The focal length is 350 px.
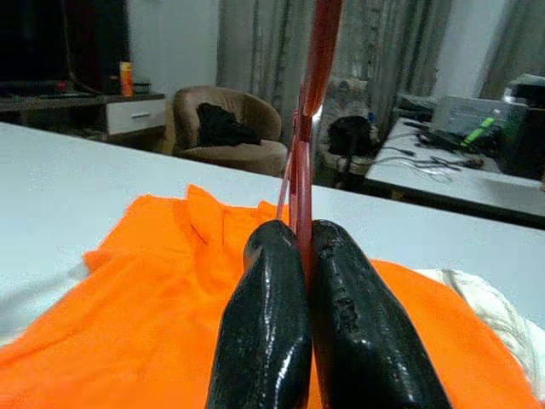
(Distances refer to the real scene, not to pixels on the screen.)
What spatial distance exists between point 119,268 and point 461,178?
2.636 feet

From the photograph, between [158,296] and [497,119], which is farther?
[497,119]

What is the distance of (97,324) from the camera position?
0.247 meters

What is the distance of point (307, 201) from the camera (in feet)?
0.298

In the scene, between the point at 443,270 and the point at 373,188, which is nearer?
the point at 443,270

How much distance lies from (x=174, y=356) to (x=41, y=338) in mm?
89

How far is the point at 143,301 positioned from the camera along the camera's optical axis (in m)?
0.273

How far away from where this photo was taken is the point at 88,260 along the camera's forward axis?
12.86 inches

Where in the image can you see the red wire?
[308, 102]

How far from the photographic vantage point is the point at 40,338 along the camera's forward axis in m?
0.229

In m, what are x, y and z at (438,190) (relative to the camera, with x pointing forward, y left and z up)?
(0.731, -0.355, 0.017)

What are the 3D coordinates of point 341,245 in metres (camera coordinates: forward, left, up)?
(0.077, -0.016, -0.011)

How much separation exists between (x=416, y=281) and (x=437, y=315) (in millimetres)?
43

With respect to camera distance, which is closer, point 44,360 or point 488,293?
point 44,360

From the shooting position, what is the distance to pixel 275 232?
0.081m

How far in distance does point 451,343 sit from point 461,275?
10.5 centimetres

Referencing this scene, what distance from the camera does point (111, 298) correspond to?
10.55 inches

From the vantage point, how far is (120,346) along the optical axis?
0.232 m
